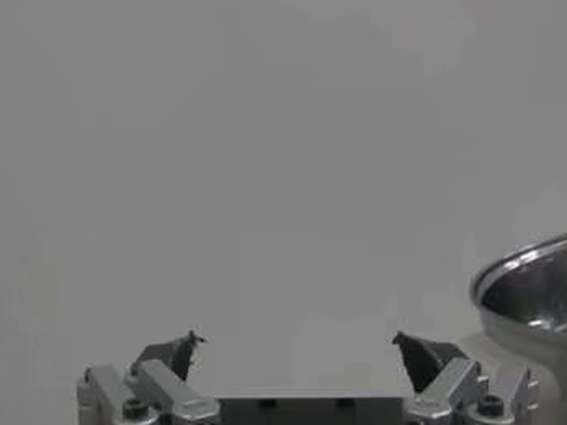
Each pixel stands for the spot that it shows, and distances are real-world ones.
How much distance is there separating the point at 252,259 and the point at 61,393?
27.9 cm

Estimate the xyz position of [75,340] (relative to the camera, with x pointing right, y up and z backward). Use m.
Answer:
(-0.243, -0.150, -0.619)

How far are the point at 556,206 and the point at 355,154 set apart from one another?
253 mm

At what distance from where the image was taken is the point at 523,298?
1.354ft

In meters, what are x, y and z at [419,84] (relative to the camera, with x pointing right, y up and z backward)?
(0.154, 0.146, -0.618)

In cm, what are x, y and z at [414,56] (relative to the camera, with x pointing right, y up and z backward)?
(14.7, 17.6, -61.4)

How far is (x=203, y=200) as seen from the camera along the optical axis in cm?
61.1

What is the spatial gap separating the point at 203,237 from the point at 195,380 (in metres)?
0.172

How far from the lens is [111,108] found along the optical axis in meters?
0.591

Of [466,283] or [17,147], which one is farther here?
[466,283]

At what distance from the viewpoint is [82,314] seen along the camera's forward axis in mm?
616

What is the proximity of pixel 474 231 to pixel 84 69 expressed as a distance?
0.484m

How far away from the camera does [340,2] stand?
599mm

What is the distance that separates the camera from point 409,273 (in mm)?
643

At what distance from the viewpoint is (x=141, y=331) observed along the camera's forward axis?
0.623 meters

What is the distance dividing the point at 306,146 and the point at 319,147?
0.59 inches

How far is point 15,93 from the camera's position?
0.581 meters

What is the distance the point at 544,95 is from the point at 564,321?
0.316 m

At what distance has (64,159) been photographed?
1.946 ft
